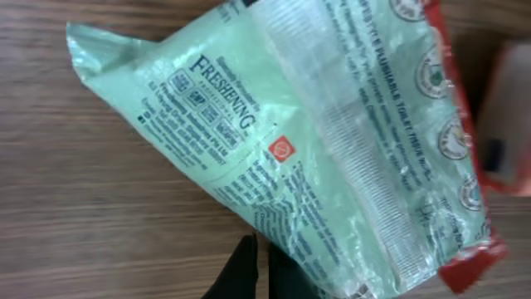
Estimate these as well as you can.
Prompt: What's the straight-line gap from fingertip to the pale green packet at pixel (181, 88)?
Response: 0.062 metres

